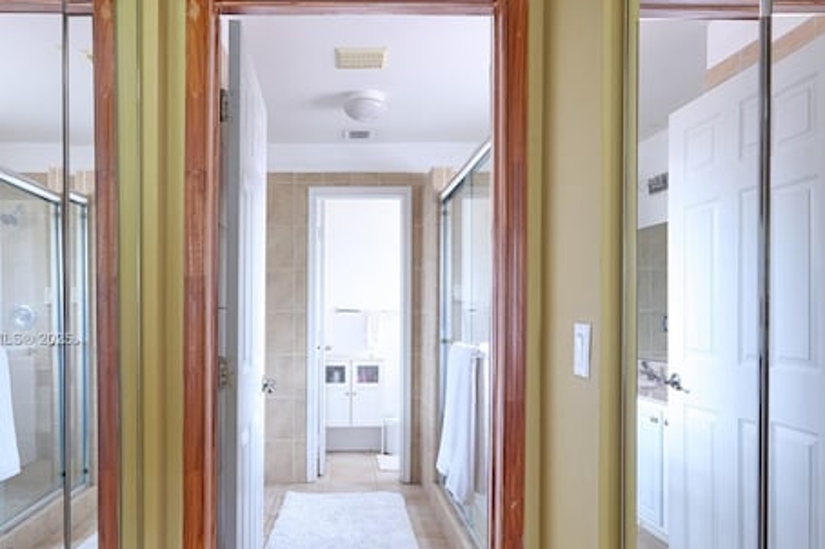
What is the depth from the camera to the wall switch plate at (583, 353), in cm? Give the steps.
Edges: (582, 322), (582, 378)
True size across the view: about 12.0 cm
Apparent size = 378 - 322 = 56 px
Focal length: about 690 px
Distance = focal length * true size / apparent size = 690 * 12.0 / 56 = 147.9 cm
